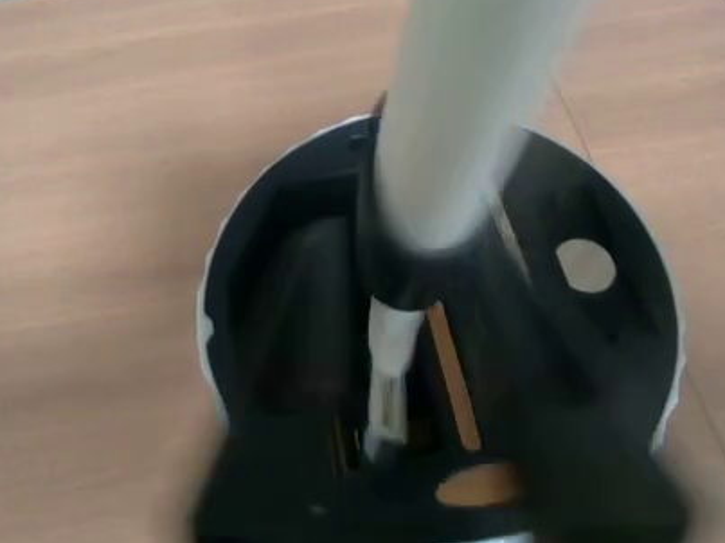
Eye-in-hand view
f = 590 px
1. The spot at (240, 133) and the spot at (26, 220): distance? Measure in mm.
163mm
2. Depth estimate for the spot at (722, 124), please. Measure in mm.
The spot at (722, 124) sits about 443mm away.
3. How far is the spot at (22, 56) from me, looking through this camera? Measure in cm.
The camera is 47.7cm from the spot at (22, 56).
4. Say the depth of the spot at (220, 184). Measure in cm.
Around 41.5cm.
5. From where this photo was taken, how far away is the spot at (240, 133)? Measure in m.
The camera is 0.436m from the spot at (240, 133).
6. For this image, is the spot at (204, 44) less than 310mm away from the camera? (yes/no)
No
